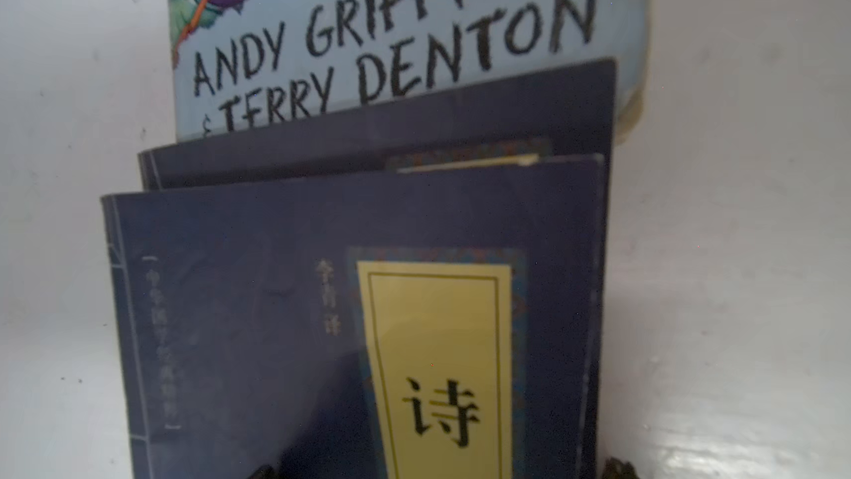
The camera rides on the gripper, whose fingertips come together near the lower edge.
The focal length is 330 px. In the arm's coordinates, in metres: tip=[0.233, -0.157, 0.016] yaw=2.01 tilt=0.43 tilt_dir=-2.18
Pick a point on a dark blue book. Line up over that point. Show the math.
Dark blue book: pixel (249, 314)
Where the gripper would land: (435, 477)
Offset right in the picture: about -0.050 m
Offset up in the picture: about 0.044 m
Picture right, in the arm's axes = (cos(yaw), sin(yaw)) = (cos(2.01), sin(2.01)) = (-0.425, 0.905)
Picture up, in the arm's axes = (-sin(yaw), cos(yaw)) = (-0.905, -0.425)
Move = offset right * picture right + offset up * picture up = -0.050 * (-0.425, 0.905) + 0.044 * (-0.905, -0.425) = (-0.019, -0.064) m
Goal = tip + move = (0.233, -0.157) + (-0.019, -0.064) = (0.214, -0.221) m
Distance to move = sqrt((-0.019)^2 + (-0.064)^2) = 0.067 m
Lined up already (within 0.02 m)? 0.067 >= 0.02, so no
